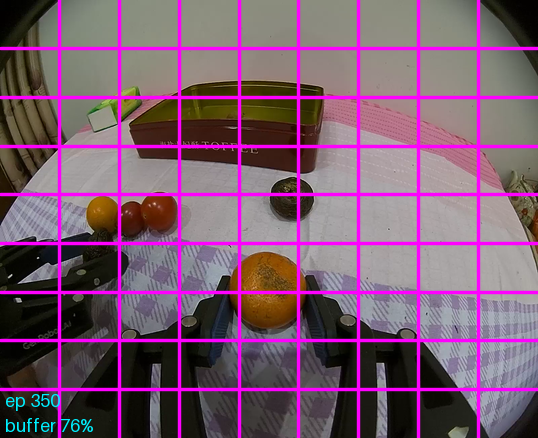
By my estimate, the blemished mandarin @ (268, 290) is 9.3 cm from the camera.
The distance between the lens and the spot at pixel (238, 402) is 8.1 cm.
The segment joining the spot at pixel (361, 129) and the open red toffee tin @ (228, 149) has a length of 21.1 cm.
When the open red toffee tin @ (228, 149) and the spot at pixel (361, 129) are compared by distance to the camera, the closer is the open red toffee tin @ (228, 149).
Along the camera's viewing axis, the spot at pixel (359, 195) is 17.6 cm out.
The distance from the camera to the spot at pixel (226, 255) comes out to 14.0 cm.
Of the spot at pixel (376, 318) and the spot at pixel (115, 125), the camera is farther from the spot at pixel (115, 125).
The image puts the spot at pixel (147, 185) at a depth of 19.1 cm.
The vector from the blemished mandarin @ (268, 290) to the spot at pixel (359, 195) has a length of 13.1 cm.
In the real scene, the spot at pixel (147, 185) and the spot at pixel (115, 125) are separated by 33.2 cm, point to point.
